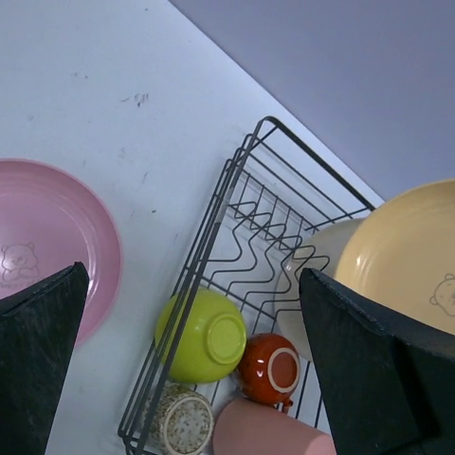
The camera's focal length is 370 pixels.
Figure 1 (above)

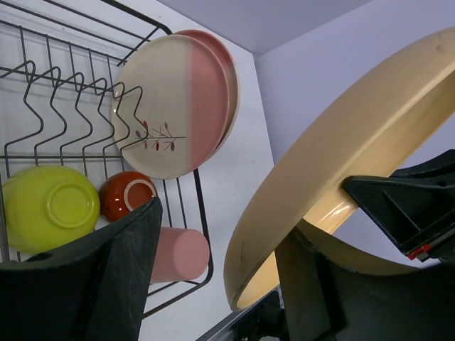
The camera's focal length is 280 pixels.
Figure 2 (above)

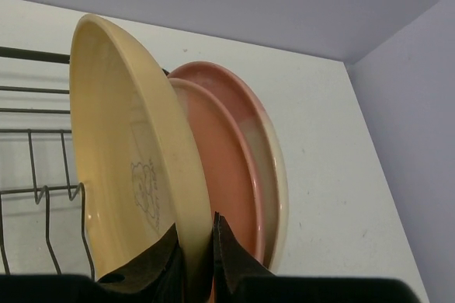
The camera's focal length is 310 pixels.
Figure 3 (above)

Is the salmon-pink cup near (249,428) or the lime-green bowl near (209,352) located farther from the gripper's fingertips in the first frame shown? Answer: The salmon-pink cup.
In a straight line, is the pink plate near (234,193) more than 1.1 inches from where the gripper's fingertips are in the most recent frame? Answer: Yes.
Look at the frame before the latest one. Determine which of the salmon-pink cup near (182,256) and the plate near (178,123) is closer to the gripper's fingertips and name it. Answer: The salmon-pink cup.
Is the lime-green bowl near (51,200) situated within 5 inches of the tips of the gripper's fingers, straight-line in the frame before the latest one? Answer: No.
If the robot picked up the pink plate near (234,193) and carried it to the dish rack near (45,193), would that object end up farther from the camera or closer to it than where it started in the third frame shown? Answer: Farther.
